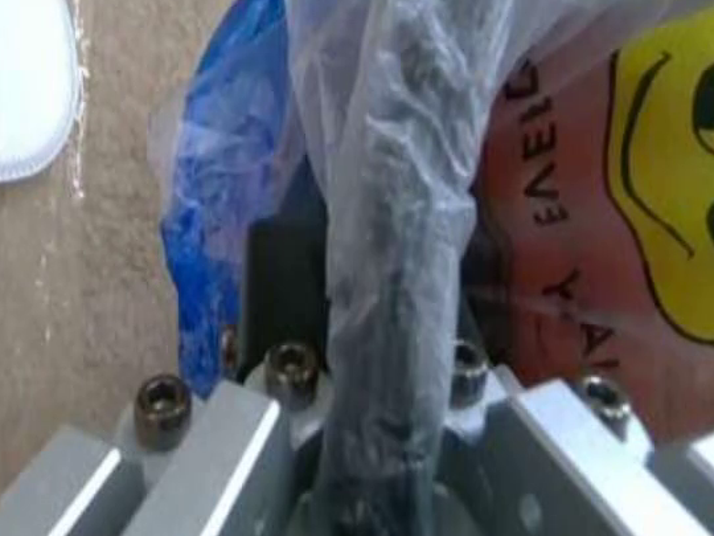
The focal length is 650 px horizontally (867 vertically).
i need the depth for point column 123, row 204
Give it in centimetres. 35.8 cm
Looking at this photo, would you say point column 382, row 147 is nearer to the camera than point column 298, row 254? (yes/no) Yes
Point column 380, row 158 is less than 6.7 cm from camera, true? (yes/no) No
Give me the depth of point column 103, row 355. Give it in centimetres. 33.1 cm
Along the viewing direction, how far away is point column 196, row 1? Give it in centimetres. 43.1 cm
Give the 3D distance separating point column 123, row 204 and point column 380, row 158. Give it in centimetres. 29.5 cm
